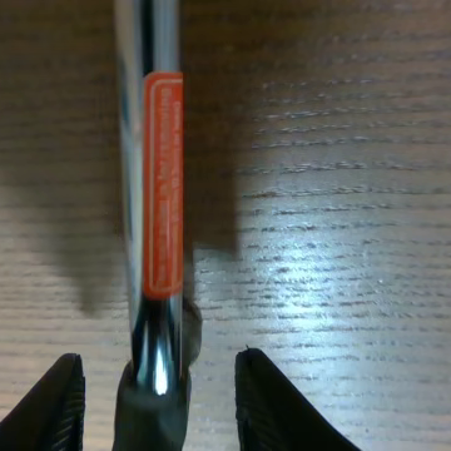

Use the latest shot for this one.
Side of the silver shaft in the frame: left.
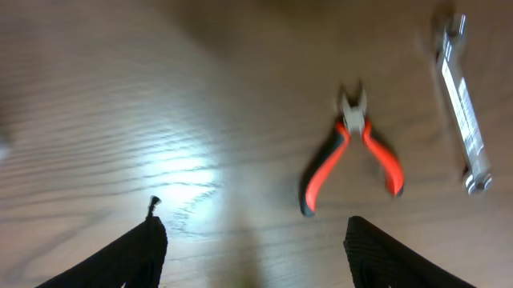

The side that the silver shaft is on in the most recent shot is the right.
